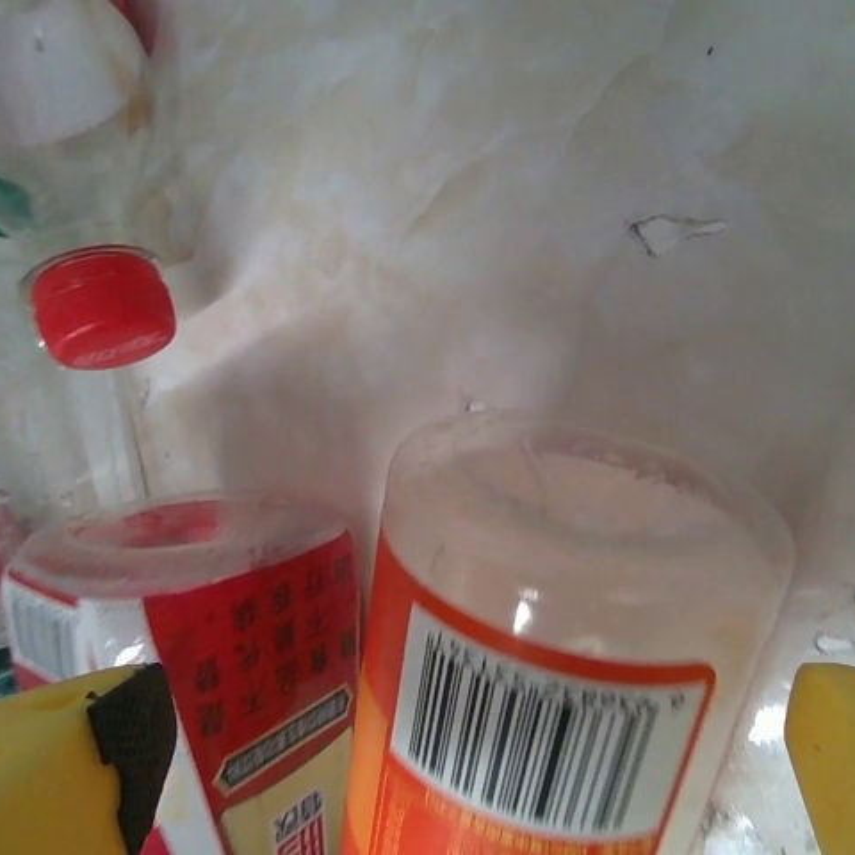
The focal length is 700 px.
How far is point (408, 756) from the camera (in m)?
0.092
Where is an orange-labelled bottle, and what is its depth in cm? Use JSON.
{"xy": [565, 624], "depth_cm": 8.0}
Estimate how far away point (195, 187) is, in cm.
19.3
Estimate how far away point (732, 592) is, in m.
0.086
